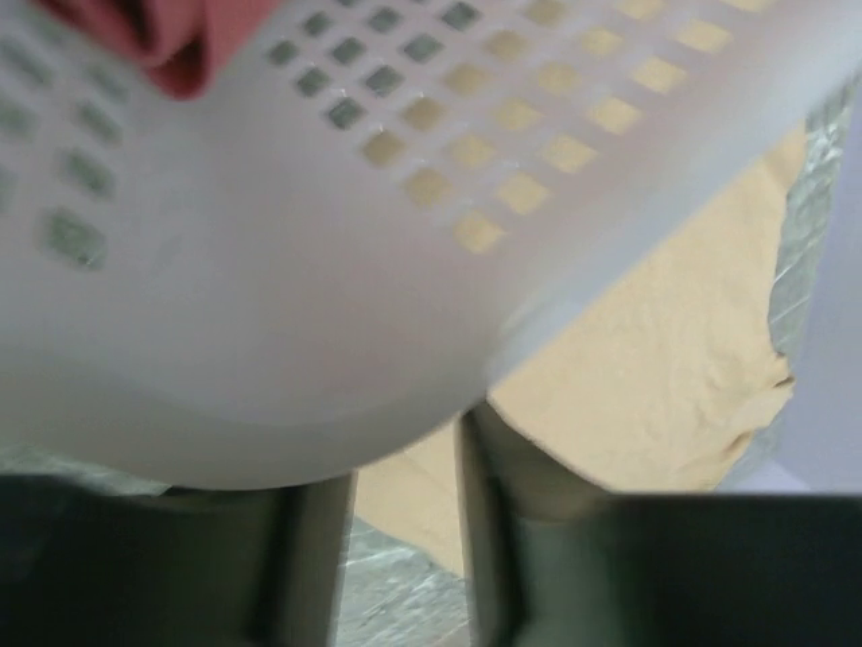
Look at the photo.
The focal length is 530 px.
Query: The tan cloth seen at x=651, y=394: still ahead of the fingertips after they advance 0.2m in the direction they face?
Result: No
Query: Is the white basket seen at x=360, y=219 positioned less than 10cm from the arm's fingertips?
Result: Yes
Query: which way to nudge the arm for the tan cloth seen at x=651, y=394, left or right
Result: right
